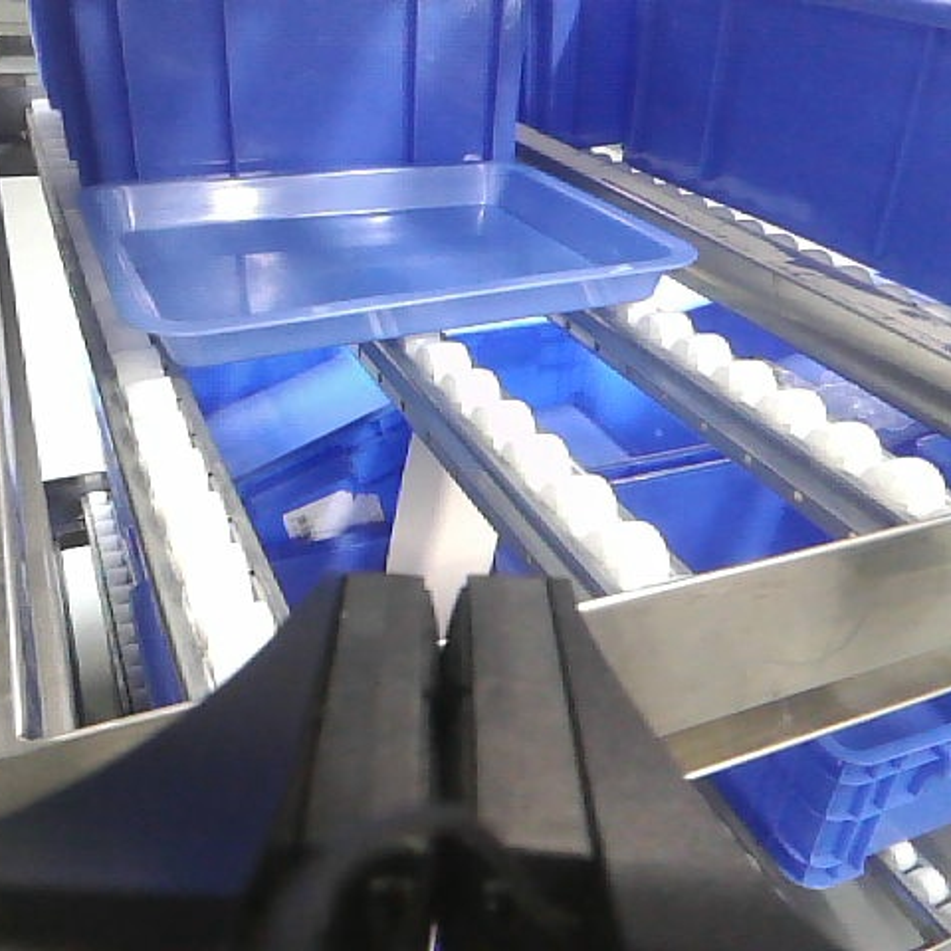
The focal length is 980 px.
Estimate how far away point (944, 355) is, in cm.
49.0
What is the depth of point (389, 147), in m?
0.731
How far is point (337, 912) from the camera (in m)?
0.060
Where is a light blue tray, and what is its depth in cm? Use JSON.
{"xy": [377, 248], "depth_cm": 65.8}
